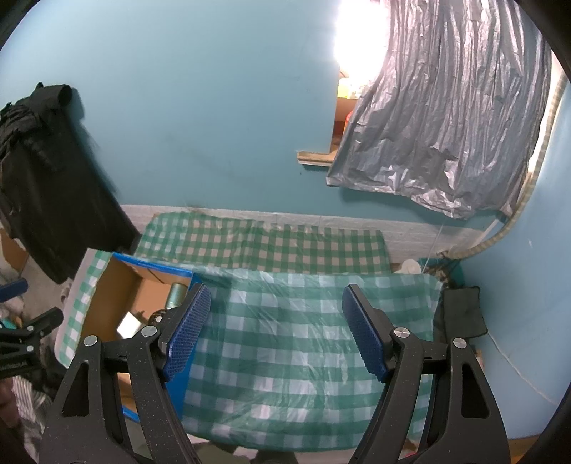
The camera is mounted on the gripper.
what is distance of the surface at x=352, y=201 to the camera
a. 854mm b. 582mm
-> a
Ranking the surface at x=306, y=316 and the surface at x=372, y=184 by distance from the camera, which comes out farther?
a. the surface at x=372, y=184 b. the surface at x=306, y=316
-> a
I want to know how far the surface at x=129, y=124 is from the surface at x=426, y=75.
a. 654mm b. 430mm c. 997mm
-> c
